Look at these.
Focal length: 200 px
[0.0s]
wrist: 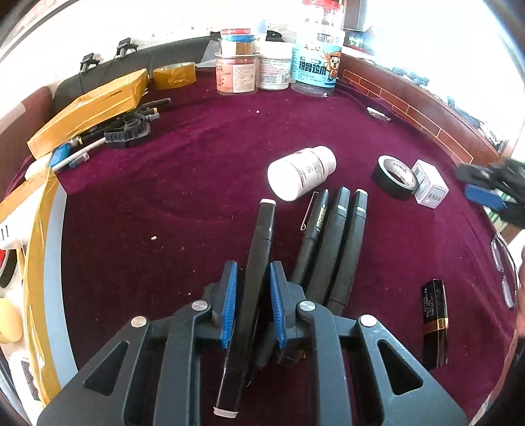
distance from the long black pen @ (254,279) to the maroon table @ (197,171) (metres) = 0.123
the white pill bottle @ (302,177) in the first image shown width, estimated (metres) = 0.033
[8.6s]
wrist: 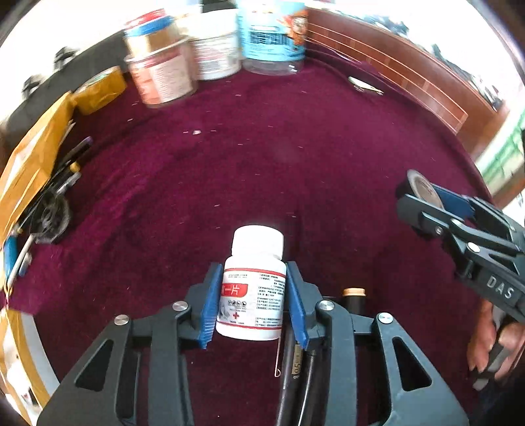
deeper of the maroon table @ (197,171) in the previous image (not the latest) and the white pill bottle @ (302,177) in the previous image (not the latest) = maroon table
